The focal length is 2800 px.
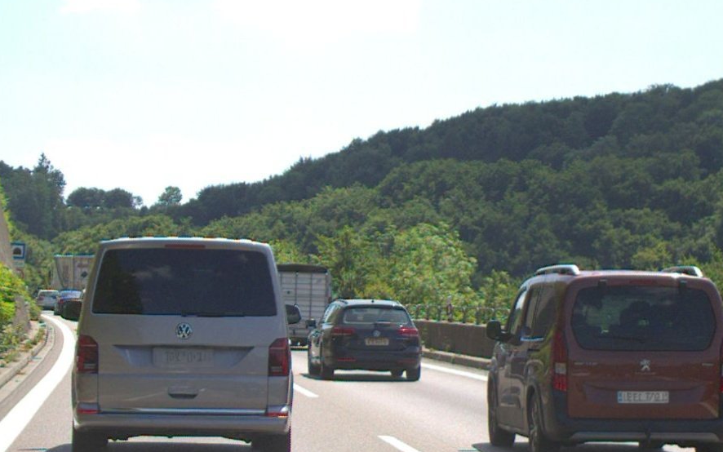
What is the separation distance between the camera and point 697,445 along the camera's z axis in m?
24.5

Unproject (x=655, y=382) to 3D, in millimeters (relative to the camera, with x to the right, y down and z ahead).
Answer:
(2579, 1360, 24566)

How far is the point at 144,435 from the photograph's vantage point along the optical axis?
22698mm

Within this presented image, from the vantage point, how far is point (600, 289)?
80.8ft

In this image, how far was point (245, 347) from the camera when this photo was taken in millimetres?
22547

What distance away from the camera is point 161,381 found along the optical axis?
2243 cm

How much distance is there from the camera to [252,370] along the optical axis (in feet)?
73.8

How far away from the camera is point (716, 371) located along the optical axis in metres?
24.6

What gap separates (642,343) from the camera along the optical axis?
24.6 m

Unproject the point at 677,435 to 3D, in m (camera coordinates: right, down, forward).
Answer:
(2.76, 1.82, 24.51)

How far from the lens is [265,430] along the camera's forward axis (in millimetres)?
22430
